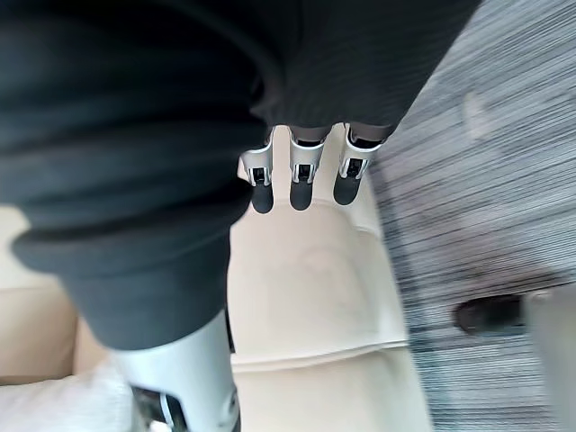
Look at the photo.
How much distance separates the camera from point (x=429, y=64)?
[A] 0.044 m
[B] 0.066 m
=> [B] 0.066 m
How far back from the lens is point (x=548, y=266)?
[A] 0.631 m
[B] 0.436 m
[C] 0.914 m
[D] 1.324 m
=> [B] 0.436 m
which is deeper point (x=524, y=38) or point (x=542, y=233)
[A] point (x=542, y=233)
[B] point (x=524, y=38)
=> [B] point (x=524, y=38)
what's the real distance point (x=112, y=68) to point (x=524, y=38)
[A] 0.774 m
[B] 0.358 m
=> [A] 0.774 m
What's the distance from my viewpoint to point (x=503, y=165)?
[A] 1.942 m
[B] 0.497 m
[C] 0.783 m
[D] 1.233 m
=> [B] 0.497 m
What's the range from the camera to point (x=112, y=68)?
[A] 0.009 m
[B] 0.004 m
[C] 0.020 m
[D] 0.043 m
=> [D] 0.043 m
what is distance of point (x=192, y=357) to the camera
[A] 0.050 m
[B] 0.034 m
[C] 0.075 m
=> [C] 0.075 m
